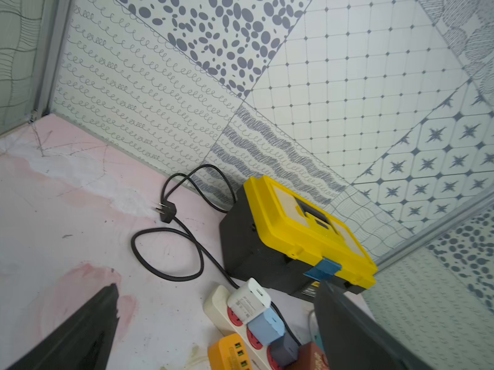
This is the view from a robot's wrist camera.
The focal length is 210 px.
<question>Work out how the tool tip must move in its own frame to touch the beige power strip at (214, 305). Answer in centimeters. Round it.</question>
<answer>1 cm left / 25 cm down / 16 cm forward</answer>
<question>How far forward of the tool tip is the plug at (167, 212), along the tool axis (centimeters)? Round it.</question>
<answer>About 29 cm</answer>
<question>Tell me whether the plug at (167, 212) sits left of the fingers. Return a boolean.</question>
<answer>True</answer>
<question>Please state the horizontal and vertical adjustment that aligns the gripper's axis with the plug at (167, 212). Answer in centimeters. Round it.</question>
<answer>10 cm left / 16 cm down</answer>
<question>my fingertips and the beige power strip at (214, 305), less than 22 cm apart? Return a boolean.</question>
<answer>False</answer>
